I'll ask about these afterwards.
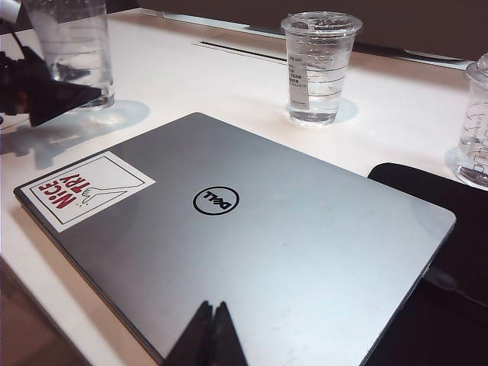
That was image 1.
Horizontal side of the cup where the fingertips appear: right
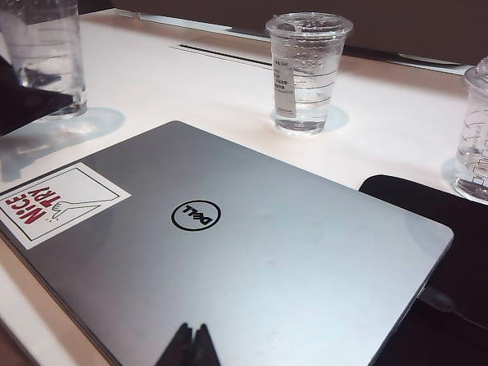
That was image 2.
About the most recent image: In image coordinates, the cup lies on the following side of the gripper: left.
